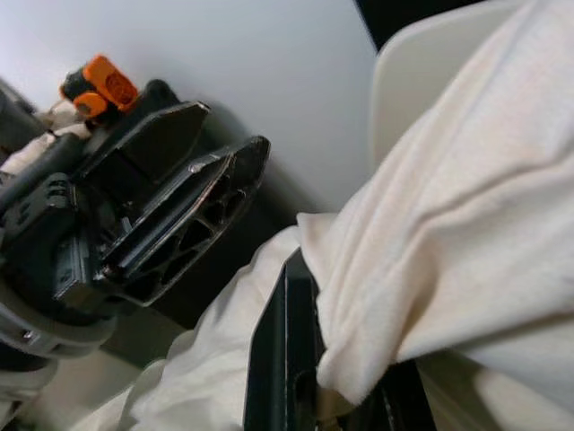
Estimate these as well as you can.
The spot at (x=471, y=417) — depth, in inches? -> About 2.8 in.
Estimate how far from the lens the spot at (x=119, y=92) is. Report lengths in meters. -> About 0.619 m.
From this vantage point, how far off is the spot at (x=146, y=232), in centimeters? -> About 11.5 cm.
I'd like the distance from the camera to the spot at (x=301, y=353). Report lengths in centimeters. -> About 6.3 cm.
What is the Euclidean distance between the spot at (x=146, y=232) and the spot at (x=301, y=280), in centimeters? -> About 6.1 cm.
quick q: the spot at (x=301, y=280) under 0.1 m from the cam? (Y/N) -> Y.
